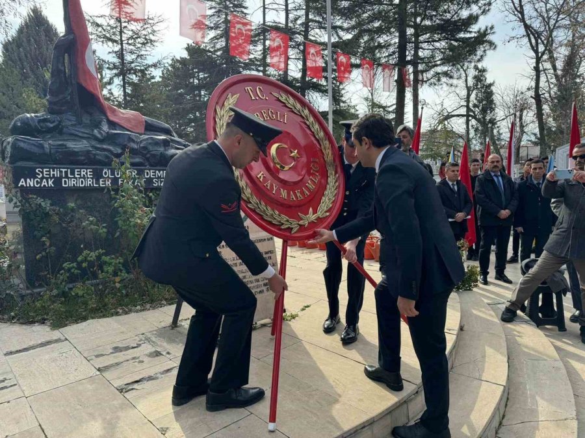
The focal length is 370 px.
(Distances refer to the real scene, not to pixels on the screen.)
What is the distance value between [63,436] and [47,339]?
1.77 metres

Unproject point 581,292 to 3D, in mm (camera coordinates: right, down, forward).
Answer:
(3123, 801, 4023)

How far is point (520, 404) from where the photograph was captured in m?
2.78

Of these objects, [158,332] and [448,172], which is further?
[448,172]

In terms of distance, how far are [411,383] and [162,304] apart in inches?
122

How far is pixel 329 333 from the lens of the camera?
343 cm

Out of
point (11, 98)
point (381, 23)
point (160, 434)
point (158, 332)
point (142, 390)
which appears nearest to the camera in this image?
point (160, 434)

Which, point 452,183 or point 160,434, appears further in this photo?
point 452,183

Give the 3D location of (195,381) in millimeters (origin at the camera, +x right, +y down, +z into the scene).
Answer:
(-616, 1030, 2359)

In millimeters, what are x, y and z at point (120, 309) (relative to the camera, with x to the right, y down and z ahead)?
(-2001, 1059, 4332)

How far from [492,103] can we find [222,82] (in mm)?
33227

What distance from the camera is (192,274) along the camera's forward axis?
2.03 meters

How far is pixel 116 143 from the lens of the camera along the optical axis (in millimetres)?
5867

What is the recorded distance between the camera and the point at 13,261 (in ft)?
14.8

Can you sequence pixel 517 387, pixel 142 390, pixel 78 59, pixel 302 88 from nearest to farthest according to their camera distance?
pixel 142 390 < pixel 517 387 < pixel 78 59 < pixel 302 88

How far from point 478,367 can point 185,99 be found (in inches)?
1034

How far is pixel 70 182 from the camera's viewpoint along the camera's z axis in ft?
16.5

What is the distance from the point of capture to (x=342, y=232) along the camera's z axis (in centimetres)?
265

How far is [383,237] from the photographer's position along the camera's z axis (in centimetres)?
246

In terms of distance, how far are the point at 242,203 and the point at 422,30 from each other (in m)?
14.3

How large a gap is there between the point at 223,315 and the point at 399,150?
1.39 meters

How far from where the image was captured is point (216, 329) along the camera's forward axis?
93.8 inches

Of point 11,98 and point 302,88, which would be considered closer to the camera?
point 302,88
